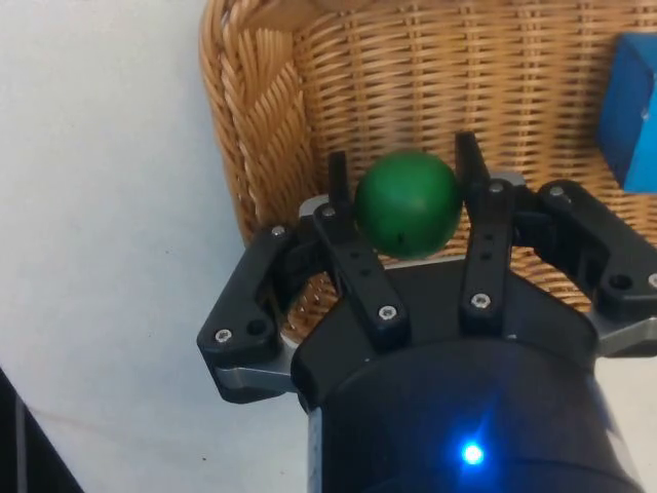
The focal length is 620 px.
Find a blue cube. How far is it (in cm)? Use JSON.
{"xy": [631, 114], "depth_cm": 25.1}
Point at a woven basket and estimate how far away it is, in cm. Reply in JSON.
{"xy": [258, 114], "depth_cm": 26.0}
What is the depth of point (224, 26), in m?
0.225
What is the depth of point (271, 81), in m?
0.267
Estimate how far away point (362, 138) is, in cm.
30.5
